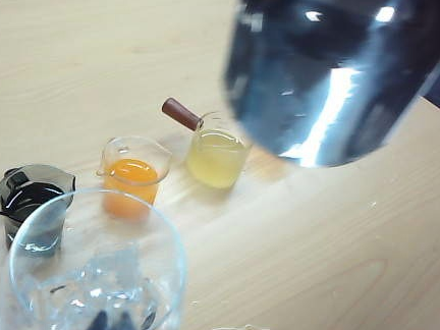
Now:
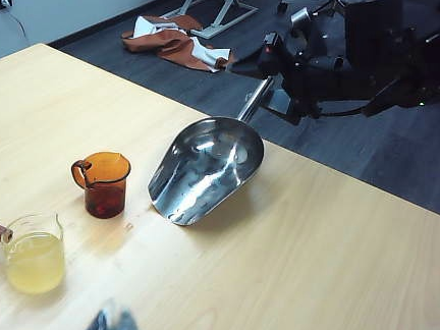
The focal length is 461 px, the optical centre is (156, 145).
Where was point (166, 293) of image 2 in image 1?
[336, 229]
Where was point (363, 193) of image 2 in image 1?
out of view
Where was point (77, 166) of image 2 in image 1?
hidden
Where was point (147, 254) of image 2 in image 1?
[319, 187]
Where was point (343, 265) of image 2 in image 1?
out of view
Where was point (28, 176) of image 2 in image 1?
[208, 81]
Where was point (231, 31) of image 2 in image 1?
hidden
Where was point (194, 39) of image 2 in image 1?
hidden
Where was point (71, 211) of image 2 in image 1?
hidden
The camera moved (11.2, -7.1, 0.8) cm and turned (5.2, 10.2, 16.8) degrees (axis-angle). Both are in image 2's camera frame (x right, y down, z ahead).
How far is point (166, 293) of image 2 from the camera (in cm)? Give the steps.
In image 1: (336, 229)
Lens distortion: small
Without the rotation = (336, 229) rotated by (-5.2, -10.2, -16.8) degrees = (271, 224)
Shift in x = 271 - 166 = 105 px
Pixels from centre = 271 - 156 = 115 px
Depth = (focal length * move right - pixels from centre * move ahead) / shift = (461 * 11.2 - 115 * 0.8) / 105 = (5163.2 - 92) / 105 = 5071.2 / 105 = 48.3 cm
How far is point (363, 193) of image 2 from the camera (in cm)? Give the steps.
In image 1: out of view, so can't triangulate
Depth ~ 63.8 cm
